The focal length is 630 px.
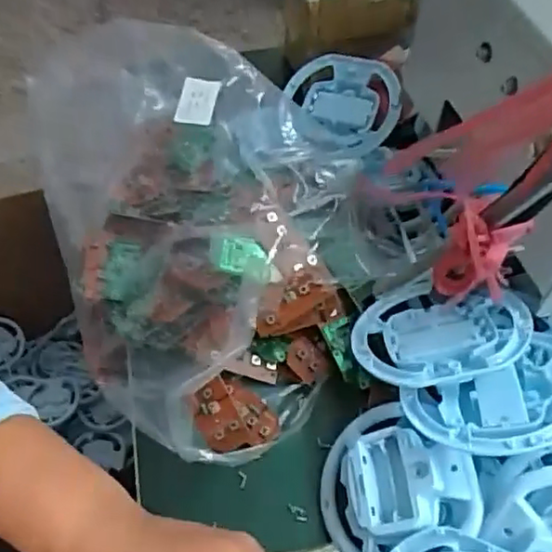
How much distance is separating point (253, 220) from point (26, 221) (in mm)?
607

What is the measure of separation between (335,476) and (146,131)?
1.032ft

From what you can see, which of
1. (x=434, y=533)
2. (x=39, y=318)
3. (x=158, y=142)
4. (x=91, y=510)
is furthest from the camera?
(x=39, y=318)

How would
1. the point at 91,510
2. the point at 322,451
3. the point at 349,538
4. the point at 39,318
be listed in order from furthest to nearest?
the point at 39,318 > the point at 322,451 > the point at 349,538 > the point at 91,510

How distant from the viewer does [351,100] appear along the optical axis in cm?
57.4

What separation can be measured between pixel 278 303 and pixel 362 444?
110 mm

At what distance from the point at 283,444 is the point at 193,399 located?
0.230ft

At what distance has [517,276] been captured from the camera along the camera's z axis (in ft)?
1.440

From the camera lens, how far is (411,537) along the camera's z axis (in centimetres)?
35.1

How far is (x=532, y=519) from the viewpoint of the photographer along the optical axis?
1.080ft

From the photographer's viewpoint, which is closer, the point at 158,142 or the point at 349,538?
the point at 349,538

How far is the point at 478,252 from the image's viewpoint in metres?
0.231

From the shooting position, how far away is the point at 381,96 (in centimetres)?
56.5

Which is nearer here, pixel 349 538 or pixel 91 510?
pixel 91 510

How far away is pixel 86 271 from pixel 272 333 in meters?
0.155

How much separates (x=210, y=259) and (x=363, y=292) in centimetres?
11.0

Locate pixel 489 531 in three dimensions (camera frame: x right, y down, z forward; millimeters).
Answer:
(113, 135, 337)

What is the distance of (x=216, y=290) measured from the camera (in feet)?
1.470

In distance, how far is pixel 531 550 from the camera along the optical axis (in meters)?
0.321

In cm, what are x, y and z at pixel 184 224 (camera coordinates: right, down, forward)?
(-6.8, -3.8, 46.9)

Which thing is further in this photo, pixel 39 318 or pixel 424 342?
pixel 39 318

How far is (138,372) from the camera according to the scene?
44.2 cm

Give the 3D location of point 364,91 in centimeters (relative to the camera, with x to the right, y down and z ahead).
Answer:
(7.7, -16.1, 57.2)
